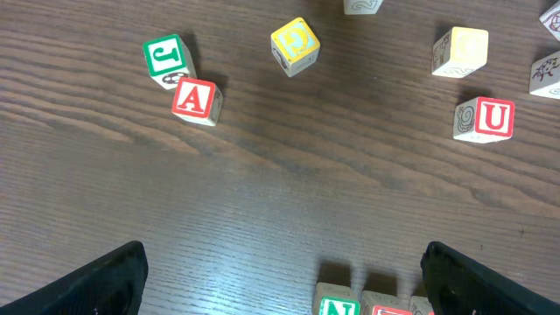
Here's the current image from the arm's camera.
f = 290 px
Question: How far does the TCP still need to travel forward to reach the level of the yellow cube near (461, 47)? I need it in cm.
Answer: 17.2cm ahead.

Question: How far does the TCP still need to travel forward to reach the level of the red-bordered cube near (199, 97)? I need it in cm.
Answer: 15.0cm ahead.

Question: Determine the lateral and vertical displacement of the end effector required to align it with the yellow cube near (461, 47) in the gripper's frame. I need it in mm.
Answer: To center the yellow cube near (461, 47) on the tool axis, the gripper moves 144mm to the right and 52mm up.

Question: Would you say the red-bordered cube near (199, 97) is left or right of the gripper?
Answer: Left for the red-bordered cube near (199, 97).

